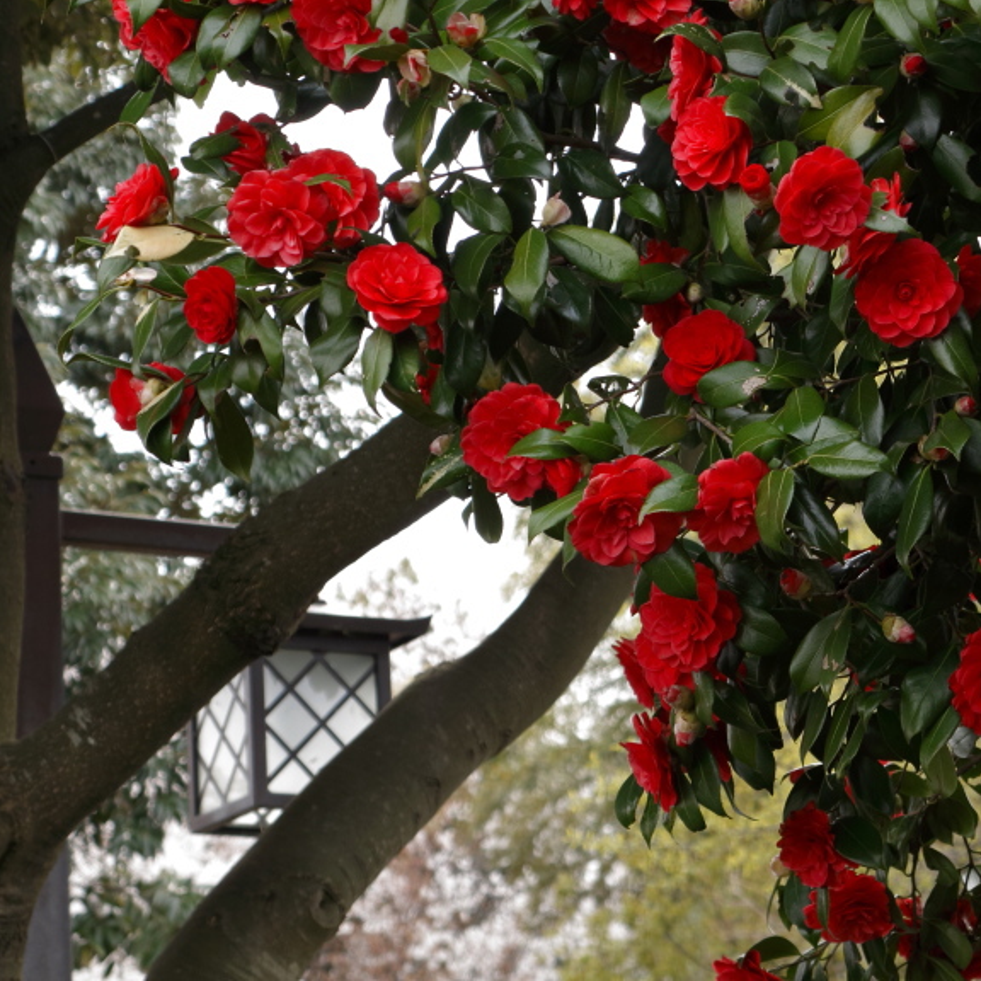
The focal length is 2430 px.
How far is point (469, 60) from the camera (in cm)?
225.0
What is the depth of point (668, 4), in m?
2.305
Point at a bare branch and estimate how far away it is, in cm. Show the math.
Pixel: (208, 632)
Opposite edges: (11, 813), (430, 431)
Span in the image = √((430 − 11)² + (813 − 431)²) = 567 px
Physical span ≈ 67.4 cm
Depth = focal length × physical span / span in the image = 2430 × 67.4 / 567 = 288.9 cm
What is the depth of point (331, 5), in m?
2.334
